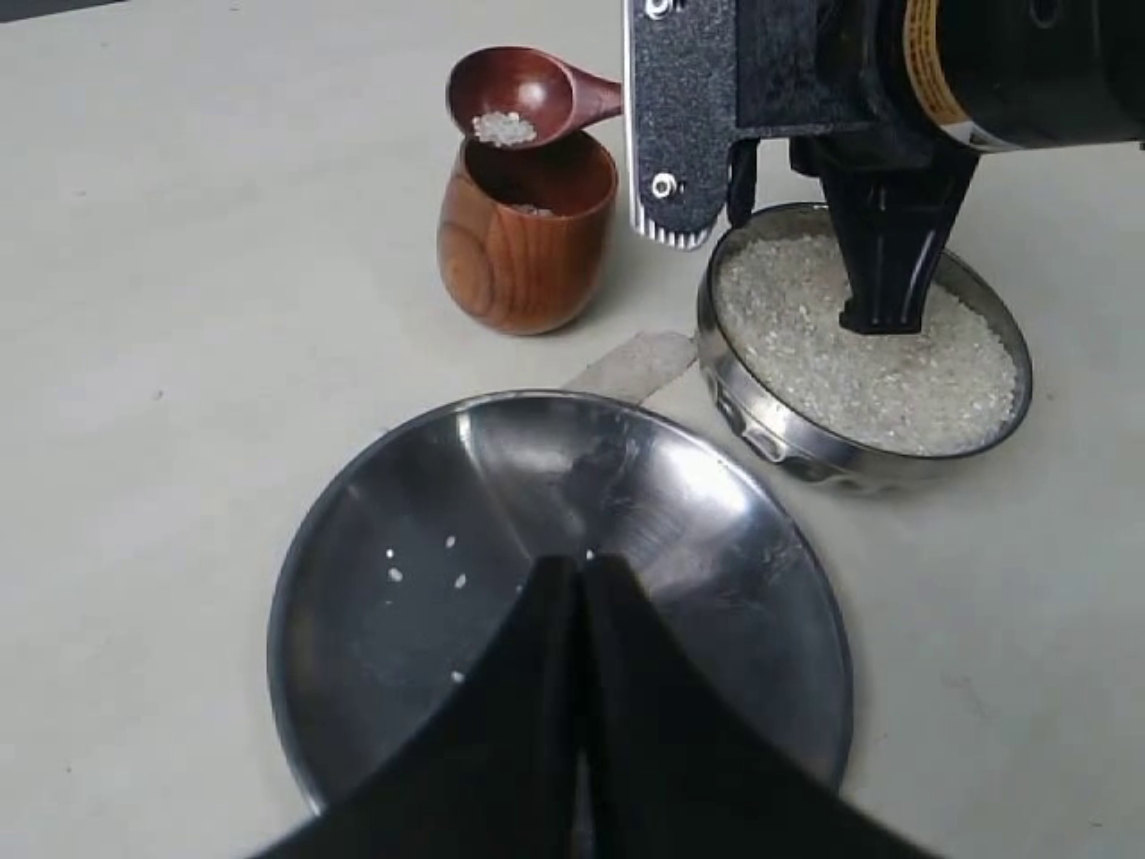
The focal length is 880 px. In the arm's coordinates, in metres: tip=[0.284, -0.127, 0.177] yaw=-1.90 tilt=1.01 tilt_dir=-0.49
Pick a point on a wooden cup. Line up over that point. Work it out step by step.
Wooden cup: pixel (519, 267)
Where the gripper would land: (419, 853)
Offset right in the picture ≈ 0.014 m
Offset up in the picture ≈ 0.202 m
Picture right, in the arm's axes = (cos(yaw), sin(yaw)) = (cos(-1.90), sin(-1.90)) = (-0.323, -0.946)
Picture up, in the arm's axes = (-sin(yaw), cos(yaw)) = (0.946, -0.323)
Move = offset right * picture right + offset up * picture up = 0.014 * (-0.323, -0.946) + 0.202 * (0.946, -0.323) = (0.187, -0.078) m
Goal = tip + move = (0.284, -0.127) + (0.187, -0.078) = (0.471, -0.205) m
Length of the move = sqrt(0.187^2 + (-0.078)^2) = 0.203 m
Lined up to begin with (within 0.02 m)? 0.203 >= 0.02, so no
